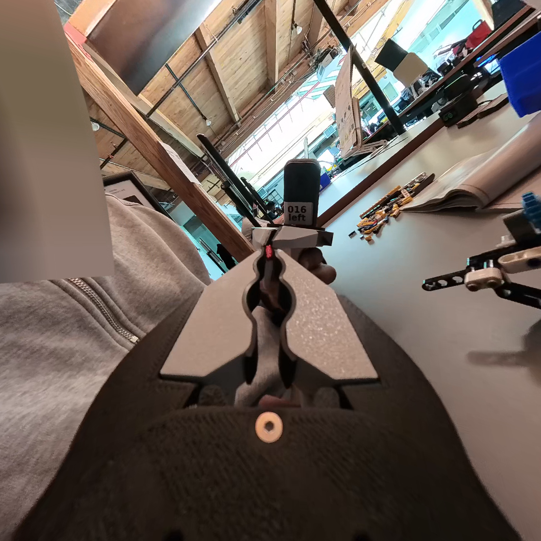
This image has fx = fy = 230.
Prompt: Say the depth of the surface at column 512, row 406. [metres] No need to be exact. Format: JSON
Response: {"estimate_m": 0.11}

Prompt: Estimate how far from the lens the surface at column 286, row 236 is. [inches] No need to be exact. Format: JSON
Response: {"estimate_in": 7}

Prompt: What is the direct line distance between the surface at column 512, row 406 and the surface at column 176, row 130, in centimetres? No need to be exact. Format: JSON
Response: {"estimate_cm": 529}

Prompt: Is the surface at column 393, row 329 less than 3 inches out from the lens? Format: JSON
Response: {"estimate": false}

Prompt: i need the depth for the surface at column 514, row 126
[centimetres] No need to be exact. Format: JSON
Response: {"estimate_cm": 35}

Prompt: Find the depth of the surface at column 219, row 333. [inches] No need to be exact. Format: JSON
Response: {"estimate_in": 3}

